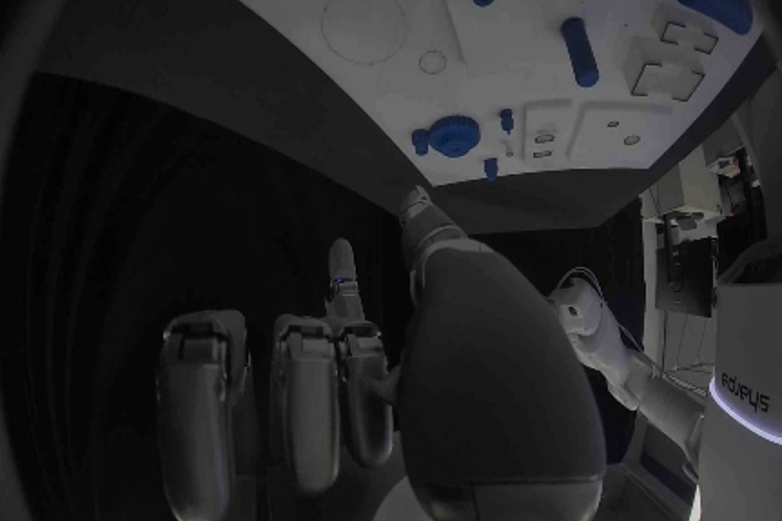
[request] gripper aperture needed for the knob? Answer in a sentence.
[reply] For the knob, the width is 1.6 inches.
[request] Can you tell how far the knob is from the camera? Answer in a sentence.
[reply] The knob has a depth from the camera of 9.7 inches.
